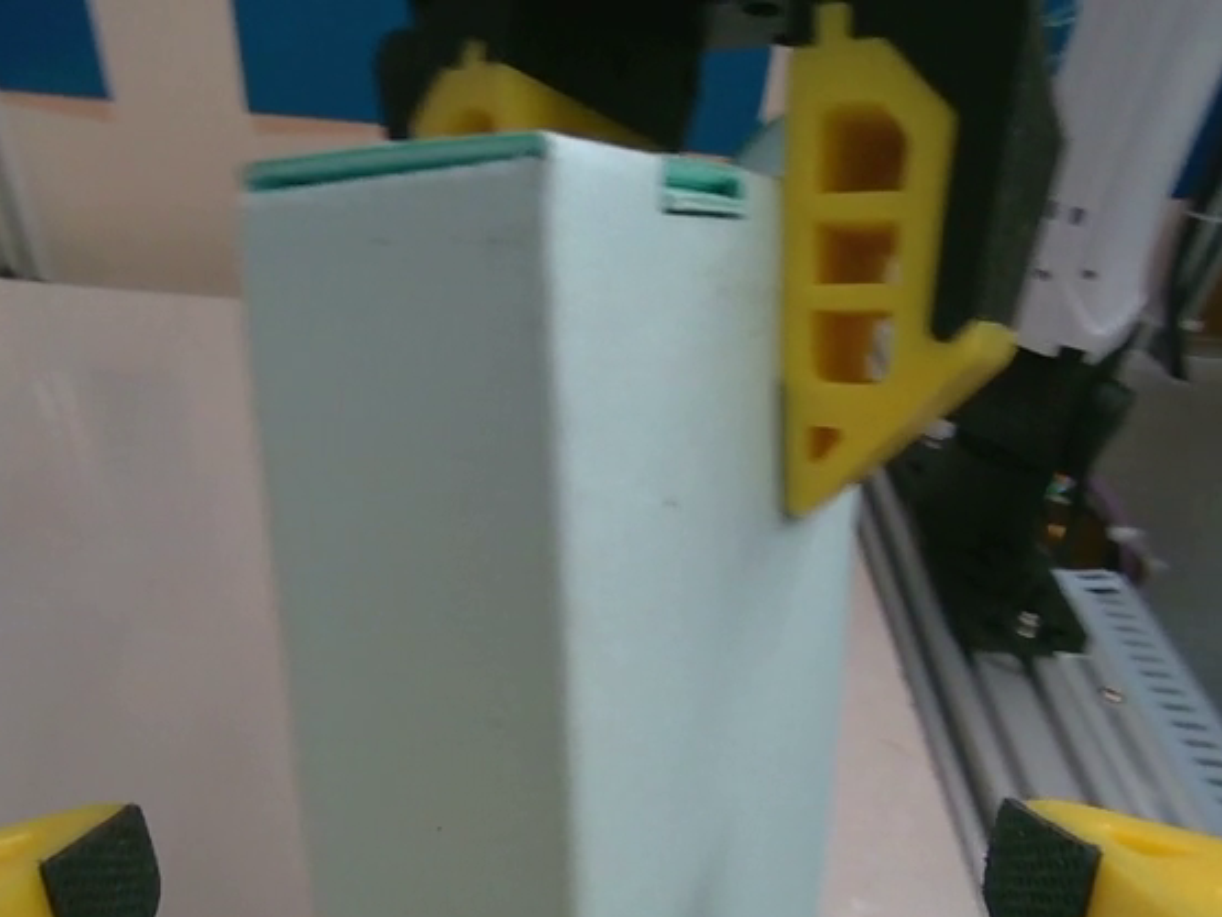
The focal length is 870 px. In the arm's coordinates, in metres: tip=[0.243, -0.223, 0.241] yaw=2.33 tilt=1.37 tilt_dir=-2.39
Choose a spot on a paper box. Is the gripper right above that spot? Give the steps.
Paper box: at (557, 616)
Where the gripper would land: (571, 848)
Gap right in the picture ≈ -0.002 m
Gap up in the picture ≈ 0.006 m
Picture right, in the arm's axes = (cos(yaw), sin(yaw)) = (cos(2.33), sin(2.33)) = (-0.688, 0.725)
Picture up, in the arm's axes = (-sin(yaw), cos(yaw)) = (-0.725, -0.688)
Move = gap right × picture right + gap up × picture up = -0.002 × (-0.688, 0.725) + 0.006 × (-0.725, -0.688) = (-0.003, -0.006) m
Target = tip + move = (0.243, -0.223) + (-0.003, -0.006) = (0.240, -0.229) m
Length of the move = √((-0.003)² + (-0.006)²) = 0.007 m
Lined up (within 0.02 m)? 0.007 < 0.02, so yes
